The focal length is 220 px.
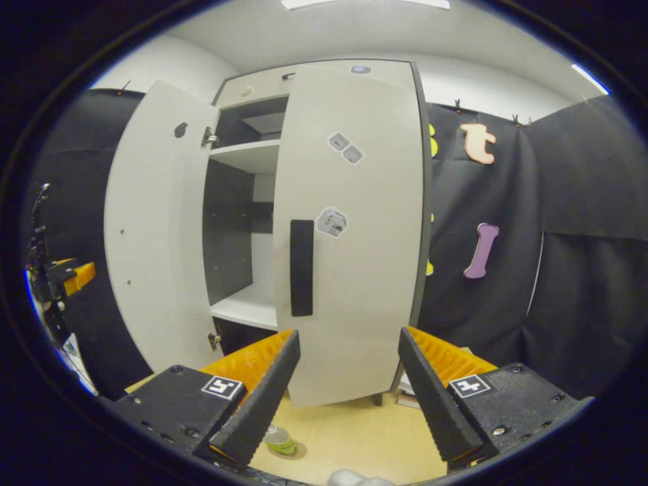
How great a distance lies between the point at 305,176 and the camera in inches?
12.64

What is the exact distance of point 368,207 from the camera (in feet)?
1.107

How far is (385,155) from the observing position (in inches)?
12.94

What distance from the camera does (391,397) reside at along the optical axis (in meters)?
0.459

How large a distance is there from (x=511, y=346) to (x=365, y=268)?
3.847 ft

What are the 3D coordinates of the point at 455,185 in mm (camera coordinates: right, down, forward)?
(561, -290, 777)

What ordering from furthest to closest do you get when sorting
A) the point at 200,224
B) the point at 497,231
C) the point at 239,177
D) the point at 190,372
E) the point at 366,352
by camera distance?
the point at 497,231
the point at 239,177
the point at 200,224
the point at 366,352
the point at 190,372

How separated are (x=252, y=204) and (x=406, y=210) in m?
0.532

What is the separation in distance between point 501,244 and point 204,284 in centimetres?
114.6

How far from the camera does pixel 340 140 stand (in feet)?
1.048

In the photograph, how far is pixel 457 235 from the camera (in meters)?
0.797

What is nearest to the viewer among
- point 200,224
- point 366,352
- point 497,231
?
point 366,352

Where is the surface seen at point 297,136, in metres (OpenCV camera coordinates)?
(-0.047, -0.197, 0.310)

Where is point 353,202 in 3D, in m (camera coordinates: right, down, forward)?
(0.046, -0.072, 0.334)

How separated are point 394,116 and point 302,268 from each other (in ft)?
1.150

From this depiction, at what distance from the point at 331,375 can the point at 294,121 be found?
551 millimetres

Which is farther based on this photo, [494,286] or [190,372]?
[494,286]

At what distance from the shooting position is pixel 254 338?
70.1 cm

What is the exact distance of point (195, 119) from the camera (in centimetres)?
34.7

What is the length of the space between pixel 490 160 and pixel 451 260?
1.893 ft

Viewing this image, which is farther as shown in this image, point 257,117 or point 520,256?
point 520,256

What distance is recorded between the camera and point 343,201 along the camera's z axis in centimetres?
33.3

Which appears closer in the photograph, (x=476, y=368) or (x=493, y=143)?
(x=476, y=368)
